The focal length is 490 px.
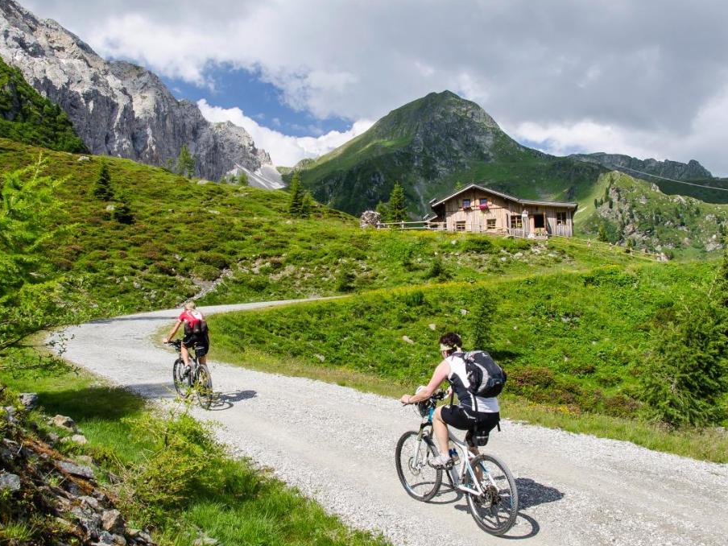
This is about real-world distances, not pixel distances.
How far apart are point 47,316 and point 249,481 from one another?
5.52 meters

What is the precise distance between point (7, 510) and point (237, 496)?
4033 mm

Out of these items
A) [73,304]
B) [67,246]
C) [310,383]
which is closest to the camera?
[73,304]

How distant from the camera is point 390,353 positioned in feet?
93.1

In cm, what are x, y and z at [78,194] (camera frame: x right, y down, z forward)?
(-3739, -1023, 6414)

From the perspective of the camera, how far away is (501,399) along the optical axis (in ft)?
65.6

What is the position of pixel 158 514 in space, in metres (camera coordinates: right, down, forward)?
(-2.58, 3.03, 6.06)

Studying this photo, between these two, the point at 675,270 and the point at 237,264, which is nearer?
the point at 675,270

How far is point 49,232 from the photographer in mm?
11484

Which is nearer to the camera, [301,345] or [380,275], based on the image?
[301,345]

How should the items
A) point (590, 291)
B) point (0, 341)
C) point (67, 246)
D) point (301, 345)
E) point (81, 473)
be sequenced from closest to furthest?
point (81, 473) → point (0, 341) → point (301, 345) → point (590, 291) → point (67, 246)

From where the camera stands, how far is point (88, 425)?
33.5 feet

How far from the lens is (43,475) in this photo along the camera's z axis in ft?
17.4

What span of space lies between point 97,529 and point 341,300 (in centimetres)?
2991

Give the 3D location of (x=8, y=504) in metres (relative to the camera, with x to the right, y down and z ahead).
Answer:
(-3.07, 2.00, 4.17)

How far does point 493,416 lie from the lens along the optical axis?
7055 mm

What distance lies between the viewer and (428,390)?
7.65 metres

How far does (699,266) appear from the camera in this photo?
36522mm

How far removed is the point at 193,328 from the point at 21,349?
13.8 ft

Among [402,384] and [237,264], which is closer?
[402,384]

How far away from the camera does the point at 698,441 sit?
407 inches

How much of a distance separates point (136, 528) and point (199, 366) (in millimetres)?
8108

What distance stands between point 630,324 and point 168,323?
94.0 ft
